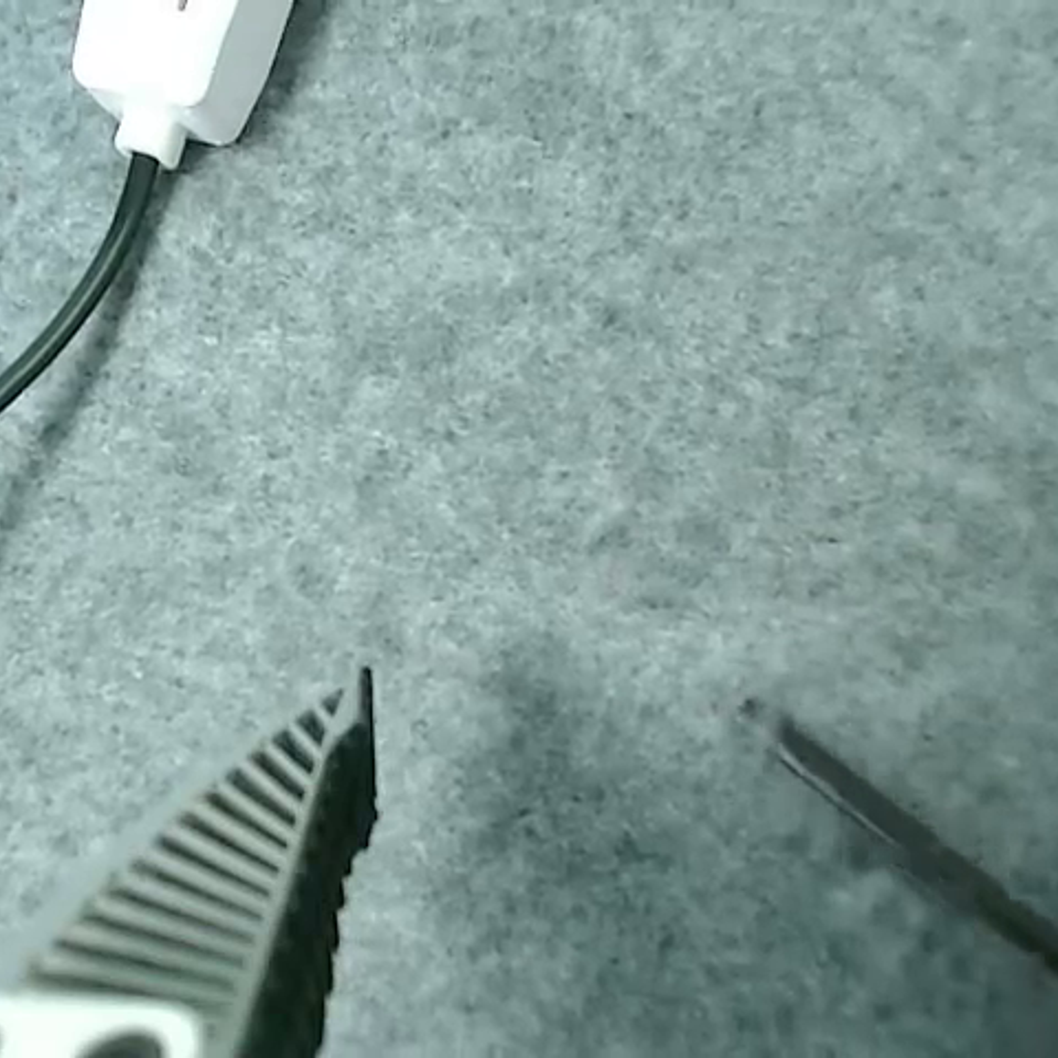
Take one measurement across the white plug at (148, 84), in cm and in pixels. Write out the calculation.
Actual size ≈ 3.2 cm
Edge pixels: (82, 84), (263, 84)
Apparent size = 263 - 82 = 181 px
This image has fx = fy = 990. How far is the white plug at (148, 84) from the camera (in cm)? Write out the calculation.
Depth = focal length × actual size / apparent size = 990 × 3.2 / 181 = 17.5 cm
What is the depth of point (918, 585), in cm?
14.9
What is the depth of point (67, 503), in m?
0.174
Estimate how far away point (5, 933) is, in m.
0.155
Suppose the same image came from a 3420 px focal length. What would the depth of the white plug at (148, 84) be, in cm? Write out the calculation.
Depth = focal length × actual size / apparent size = 3420 × 3.2 / 181 = 60.5 cm
